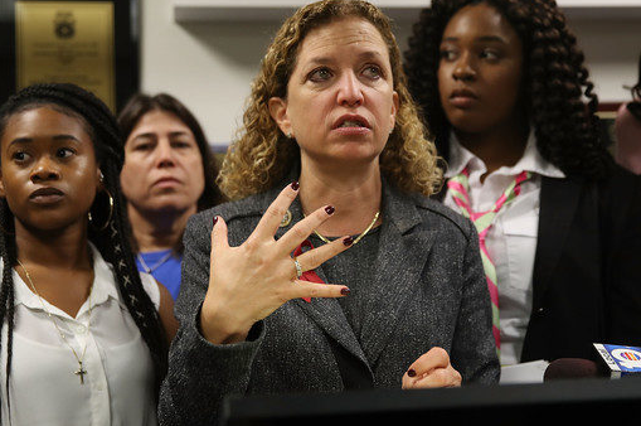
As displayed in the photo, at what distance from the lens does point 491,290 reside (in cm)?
202

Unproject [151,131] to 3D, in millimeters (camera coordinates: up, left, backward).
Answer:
(271, 564, -2698)

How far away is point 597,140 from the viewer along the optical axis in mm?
2232

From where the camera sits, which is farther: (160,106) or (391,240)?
(160,106)

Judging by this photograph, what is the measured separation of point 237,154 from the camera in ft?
6.10

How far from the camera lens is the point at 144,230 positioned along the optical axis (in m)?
2.69

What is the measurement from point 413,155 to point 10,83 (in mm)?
1821

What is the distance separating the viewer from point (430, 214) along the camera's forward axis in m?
1.76

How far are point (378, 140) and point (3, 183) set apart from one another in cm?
82

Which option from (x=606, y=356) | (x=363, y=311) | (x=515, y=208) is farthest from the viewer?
(x=515, y=208)

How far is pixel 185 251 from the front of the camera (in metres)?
1.63

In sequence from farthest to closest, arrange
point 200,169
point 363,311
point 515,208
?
point 200,169 → point 515,208 → point 363,311

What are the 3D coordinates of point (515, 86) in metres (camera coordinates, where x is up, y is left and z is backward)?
(0.35, -0.54, -2.23)

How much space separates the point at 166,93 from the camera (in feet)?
9.58

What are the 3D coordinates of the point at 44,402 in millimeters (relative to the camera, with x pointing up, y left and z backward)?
(-371, 540, -1587)

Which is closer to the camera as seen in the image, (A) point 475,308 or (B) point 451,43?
(A) point 475,308

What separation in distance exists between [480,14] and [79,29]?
1.60 metres

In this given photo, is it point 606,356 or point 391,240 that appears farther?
point 391,240

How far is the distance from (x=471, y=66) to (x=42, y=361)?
4.33 feet

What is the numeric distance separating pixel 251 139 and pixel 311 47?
0.94ft

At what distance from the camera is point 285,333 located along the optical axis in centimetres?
150

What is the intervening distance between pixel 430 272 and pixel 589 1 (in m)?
1.97

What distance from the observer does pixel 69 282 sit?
1.77m
